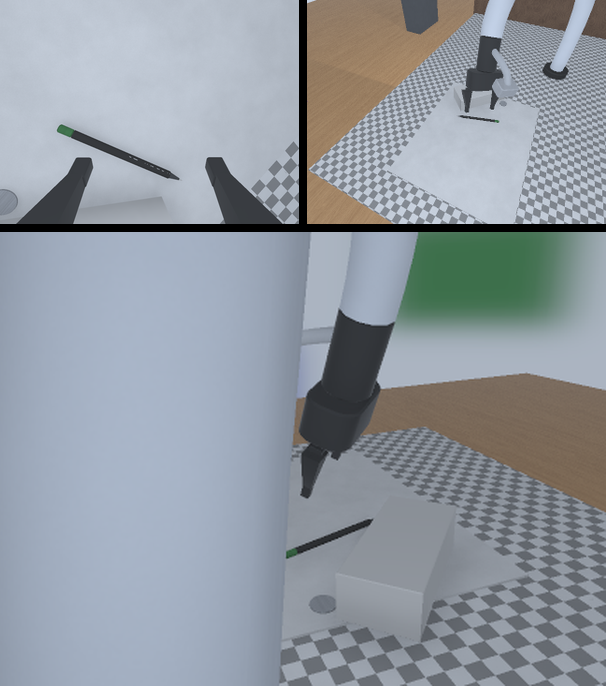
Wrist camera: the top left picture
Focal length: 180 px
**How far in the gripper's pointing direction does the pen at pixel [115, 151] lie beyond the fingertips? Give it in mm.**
That'd be 48 millimeters.

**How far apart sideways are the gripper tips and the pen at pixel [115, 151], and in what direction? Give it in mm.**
About 31 millimeters to the left.

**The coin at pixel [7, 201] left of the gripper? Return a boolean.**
true

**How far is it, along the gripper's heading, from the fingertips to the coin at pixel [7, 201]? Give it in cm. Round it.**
2 centimeters from the fingertips.

